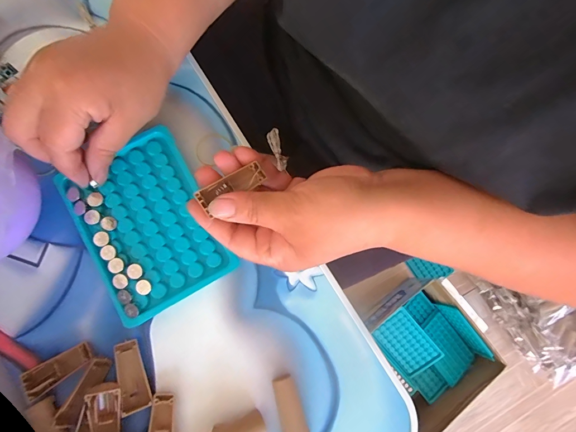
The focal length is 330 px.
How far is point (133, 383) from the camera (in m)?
0.244
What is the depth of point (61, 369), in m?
0.240
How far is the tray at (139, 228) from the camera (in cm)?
26.1
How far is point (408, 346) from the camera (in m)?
0.718
